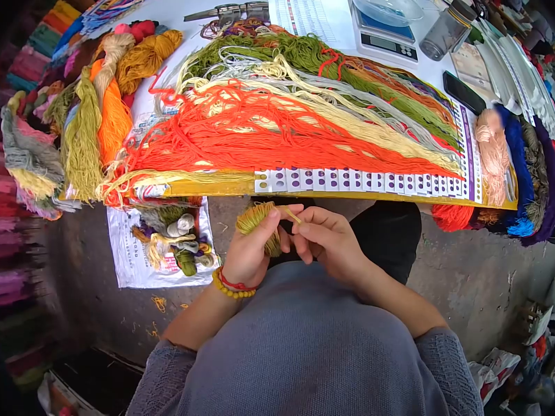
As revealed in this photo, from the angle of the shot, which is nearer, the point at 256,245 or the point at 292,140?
the point at 256,245

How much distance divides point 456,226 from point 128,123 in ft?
3.52

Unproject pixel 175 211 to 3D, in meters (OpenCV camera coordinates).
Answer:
(-0.497, 0.012, 0.963)

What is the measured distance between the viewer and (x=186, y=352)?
0.23 meters

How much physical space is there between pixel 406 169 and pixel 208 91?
37.0cm

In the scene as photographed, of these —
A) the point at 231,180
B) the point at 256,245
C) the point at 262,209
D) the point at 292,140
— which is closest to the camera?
the point at 256,245

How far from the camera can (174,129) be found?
13.08 inches

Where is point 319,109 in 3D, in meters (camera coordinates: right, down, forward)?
(0.068, -0.162, 0.321)

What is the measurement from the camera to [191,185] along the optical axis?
13.99 inches

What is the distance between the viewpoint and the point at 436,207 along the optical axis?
0.63m

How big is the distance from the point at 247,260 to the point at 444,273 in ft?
4.17

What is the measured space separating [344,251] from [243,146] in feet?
0.73

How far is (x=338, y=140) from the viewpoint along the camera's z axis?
0.33 m

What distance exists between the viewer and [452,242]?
0.94m

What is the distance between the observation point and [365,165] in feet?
1.08

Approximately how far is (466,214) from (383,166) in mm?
560

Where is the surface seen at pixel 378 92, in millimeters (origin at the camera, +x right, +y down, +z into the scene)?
(184, -215, 320)

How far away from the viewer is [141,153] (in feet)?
1.17

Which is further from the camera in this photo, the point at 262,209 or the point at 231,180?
the point at 231,180

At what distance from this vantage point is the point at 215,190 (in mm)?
355

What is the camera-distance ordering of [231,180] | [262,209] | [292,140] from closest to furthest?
[262,209]
[292,140]
[231,180]

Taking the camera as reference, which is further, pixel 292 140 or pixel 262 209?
pixel 292 140

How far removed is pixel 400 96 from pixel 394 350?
0.41m
